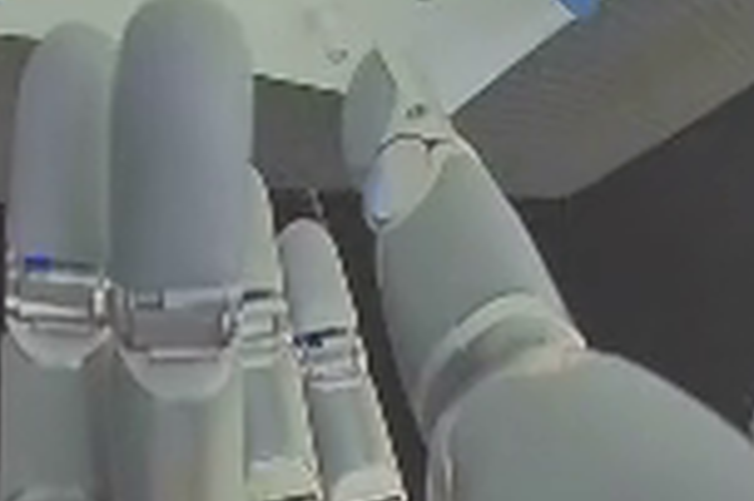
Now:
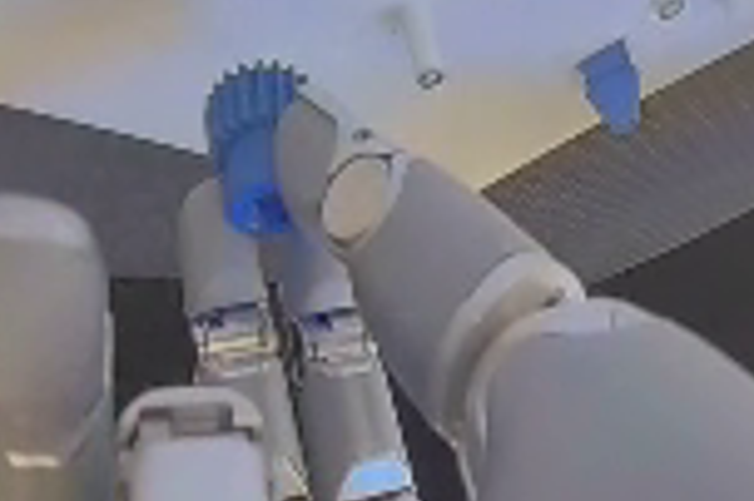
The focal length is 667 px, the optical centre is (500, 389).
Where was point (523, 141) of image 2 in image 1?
[513, 40]
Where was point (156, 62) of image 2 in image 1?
[232, 8]
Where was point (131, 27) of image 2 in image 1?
out of view
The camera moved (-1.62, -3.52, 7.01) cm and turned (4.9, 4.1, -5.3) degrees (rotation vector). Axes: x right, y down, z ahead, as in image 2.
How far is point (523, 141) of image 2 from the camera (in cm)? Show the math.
Same point in image 1: (513, 40)
Lens distortion: too large to triangulate
Depth ≈ 29.7 cm
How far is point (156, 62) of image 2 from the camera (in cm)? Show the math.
Same point in image 1: (232, 8)
Lens distortion: too large to triangulate
Depth ≈ 15.0 cm
